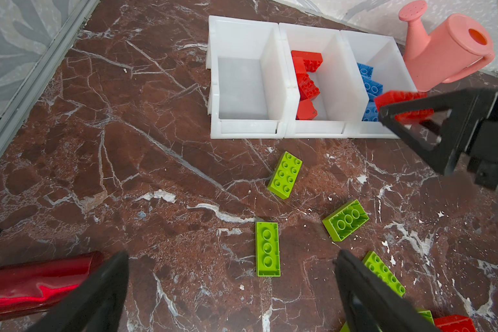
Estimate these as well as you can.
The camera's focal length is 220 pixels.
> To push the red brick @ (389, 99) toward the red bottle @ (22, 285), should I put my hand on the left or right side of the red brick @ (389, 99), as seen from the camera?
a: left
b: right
b: right
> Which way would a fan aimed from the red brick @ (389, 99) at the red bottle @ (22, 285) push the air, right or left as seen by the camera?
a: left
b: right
a: left
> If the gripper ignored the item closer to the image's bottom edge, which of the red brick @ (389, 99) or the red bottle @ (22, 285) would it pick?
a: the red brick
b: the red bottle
a: the red brick
